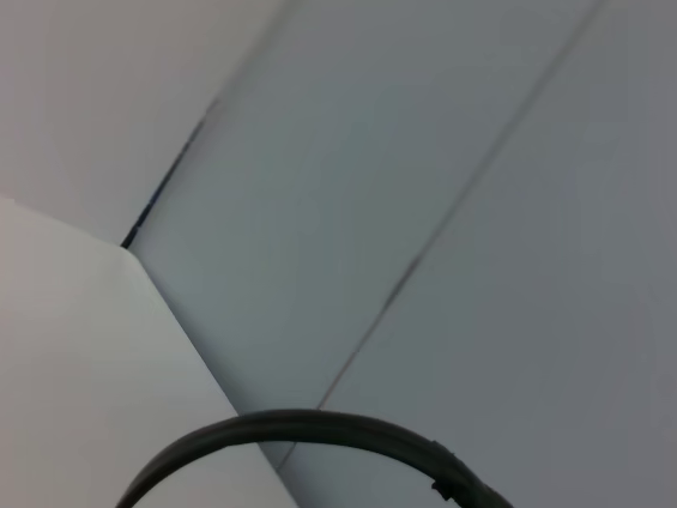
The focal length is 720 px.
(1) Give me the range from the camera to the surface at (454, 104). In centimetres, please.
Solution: 57.5 centimeters from the camera.
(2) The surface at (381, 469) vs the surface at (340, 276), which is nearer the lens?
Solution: Going with the surface at (381, 469).
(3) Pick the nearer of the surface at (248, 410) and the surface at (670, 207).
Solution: The surface at (670, 207) is closer to the camera.
